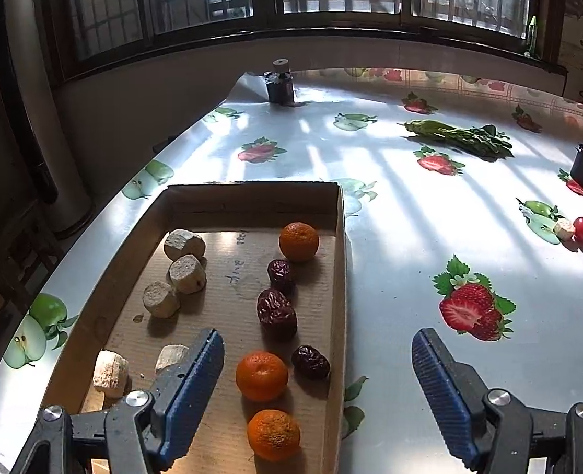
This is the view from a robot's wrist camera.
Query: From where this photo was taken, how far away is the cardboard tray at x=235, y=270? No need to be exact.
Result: 0.29 meters.
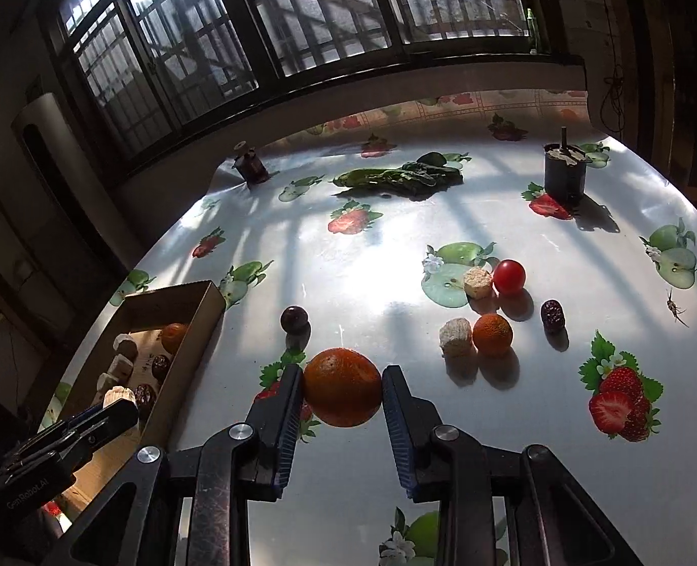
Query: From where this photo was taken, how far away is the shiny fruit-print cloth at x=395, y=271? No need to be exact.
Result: 0.31 meters.
